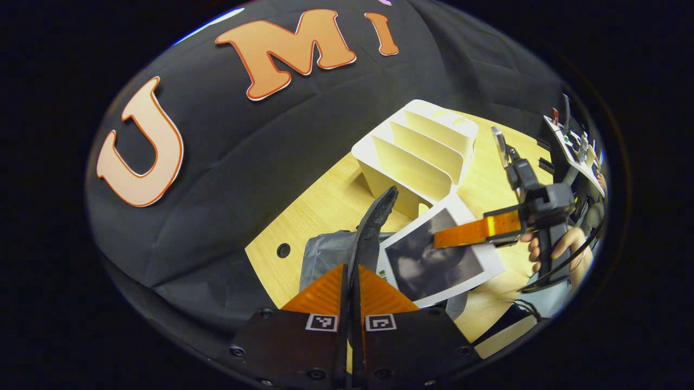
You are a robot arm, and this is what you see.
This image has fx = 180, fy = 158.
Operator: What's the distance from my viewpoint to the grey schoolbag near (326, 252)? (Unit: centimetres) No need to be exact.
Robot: 43
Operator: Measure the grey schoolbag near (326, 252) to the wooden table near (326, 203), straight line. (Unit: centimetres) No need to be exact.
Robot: 20
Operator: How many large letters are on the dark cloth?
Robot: There are three large letters on the dark cloth.
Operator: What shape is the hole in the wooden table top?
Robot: Round
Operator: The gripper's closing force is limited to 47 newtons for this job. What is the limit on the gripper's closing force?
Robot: The gripper's closing force is limited to 47 newtons.
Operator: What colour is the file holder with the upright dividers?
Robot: Cream or off-white
